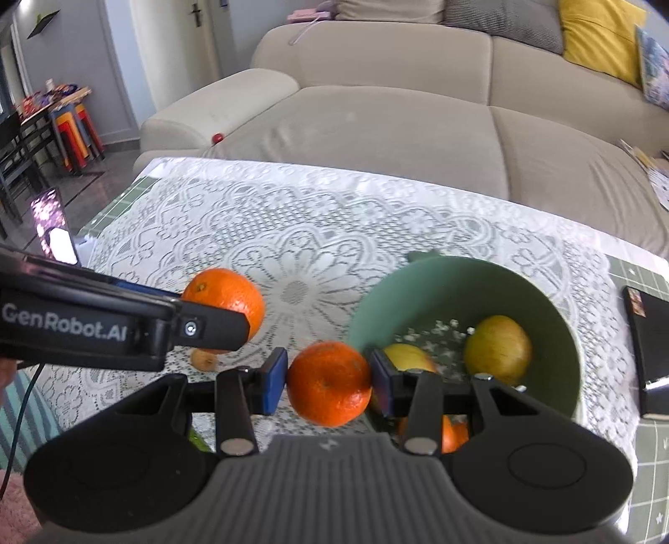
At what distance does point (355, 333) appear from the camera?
240mm

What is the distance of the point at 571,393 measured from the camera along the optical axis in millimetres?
180

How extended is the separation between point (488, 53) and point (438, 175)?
0.76 metres

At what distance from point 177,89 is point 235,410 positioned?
9.493 ft

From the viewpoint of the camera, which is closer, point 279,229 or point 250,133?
point 279,229

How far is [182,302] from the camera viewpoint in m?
0.11

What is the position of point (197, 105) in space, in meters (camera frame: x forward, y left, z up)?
(0.804, 0.413, 0.550)

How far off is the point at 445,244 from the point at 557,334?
0.697 feet

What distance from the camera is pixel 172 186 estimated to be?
0.58 metres

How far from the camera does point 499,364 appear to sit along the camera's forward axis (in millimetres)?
229

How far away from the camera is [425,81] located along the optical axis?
3.026ft

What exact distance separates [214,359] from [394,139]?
0.58 m

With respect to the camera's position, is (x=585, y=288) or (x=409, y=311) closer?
(x=409, y=311)

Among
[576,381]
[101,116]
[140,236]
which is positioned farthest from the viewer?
[101,116]

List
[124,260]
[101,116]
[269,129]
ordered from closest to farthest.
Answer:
[124,260]
[269,129]
[101,116]

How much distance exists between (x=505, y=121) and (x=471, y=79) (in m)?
0.29

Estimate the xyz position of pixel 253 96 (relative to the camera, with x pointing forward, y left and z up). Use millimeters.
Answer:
(906, 258, 627)

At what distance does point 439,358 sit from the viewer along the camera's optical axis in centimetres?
29.4

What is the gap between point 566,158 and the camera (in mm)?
568

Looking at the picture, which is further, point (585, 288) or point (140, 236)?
point (140, 236)

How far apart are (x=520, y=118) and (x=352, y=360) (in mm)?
1013

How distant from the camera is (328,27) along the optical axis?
3.095 ft

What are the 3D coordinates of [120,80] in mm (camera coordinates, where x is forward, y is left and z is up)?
(1519, 1502, 1446)
